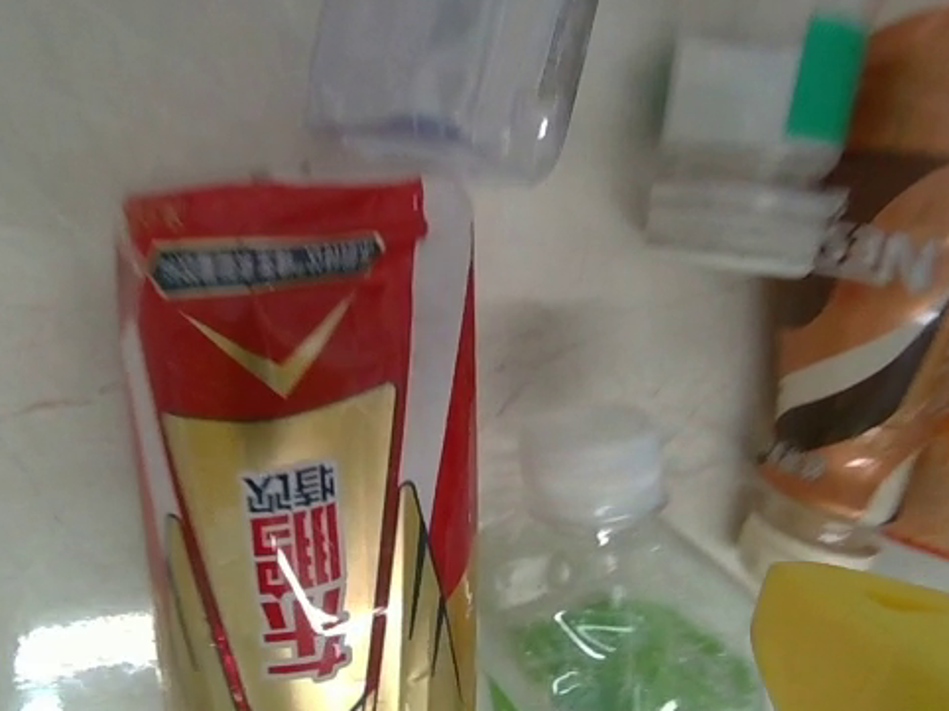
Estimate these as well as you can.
How should I move — left/right, up/down — so the gripper aims at the green-labelled bottle at (609, 664)?
1: left 0.057m / down 0.079m
2: right 0.057m / up 0.079m
3: right 0.057m / down 0.079m
4: left 0.057m / up 0.079m
Answer: 3
What is the forward (approach-axis) distance from the jaw tips to the green-labelled bottle at (609, 664)?
1: 0.121m
2: 0.263m
3: 0.055m
Answer: 3
Estimate the distance between the fingertips and the red-and-gold bottle at (304, 507).
1: 0.051m
2: 0.032m
Answer: 2
